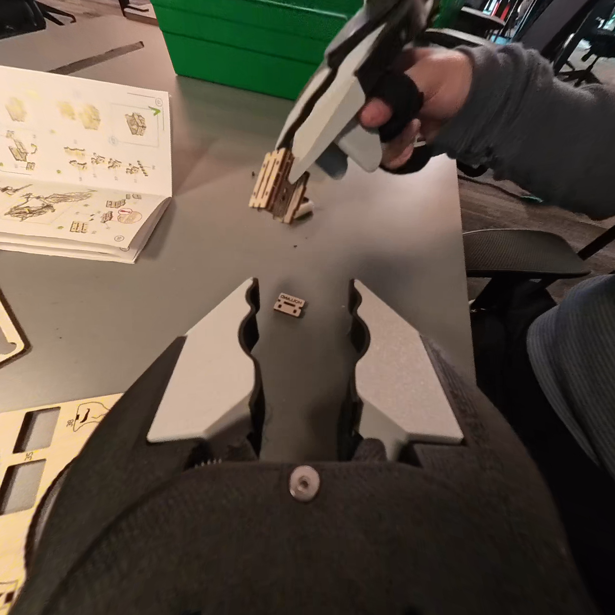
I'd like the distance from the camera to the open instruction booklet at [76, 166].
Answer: 24.3 centimeters
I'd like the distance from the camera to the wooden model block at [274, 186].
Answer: 15.1 centimeters
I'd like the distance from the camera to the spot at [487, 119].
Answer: 19.8 centimeters
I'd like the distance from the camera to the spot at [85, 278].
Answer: 19.4 centimeters
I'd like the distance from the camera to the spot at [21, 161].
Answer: 24.0 centimeters
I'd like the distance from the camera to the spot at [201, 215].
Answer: 24.5 centimeters
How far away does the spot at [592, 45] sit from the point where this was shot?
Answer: 264.8 centimeters
